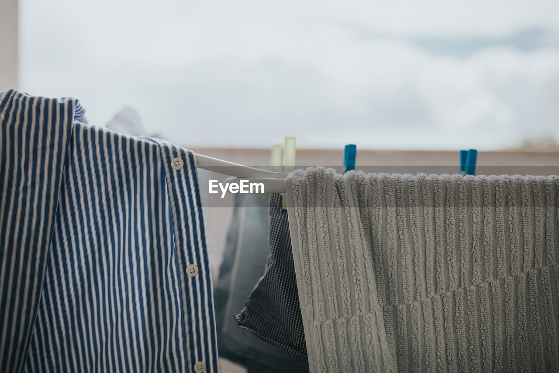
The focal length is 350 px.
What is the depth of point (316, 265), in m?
0.299
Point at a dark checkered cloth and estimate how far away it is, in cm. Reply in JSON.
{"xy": [276, 291], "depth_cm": 36.7}
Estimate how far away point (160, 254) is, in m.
0.303
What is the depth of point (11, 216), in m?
0.269
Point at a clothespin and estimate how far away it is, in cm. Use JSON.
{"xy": [288, 161], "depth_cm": 37.6}
